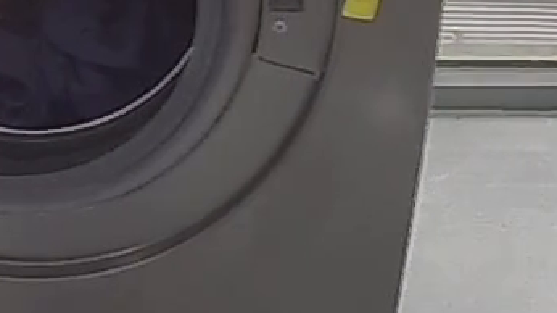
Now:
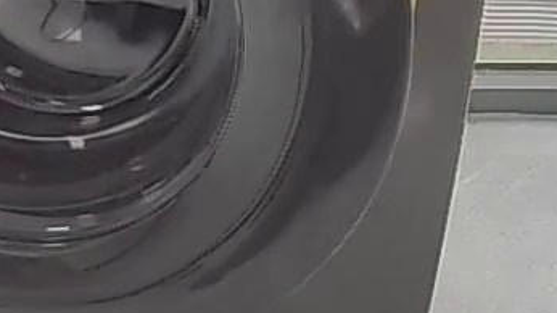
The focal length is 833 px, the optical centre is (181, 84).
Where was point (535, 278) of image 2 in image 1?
[514, 270]
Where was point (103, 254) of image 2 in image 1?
[82, 242]
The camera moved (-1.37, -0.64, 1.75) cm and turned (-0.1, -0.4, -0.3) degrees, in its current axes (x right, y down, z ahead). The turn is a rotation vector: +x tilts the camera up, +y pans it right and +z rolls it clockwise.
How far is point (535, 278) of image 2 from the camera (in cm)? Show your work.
Match in image 1: (514, 270)
Lens distortion: too large to triangulate
Depth ≈ 95.2 cm
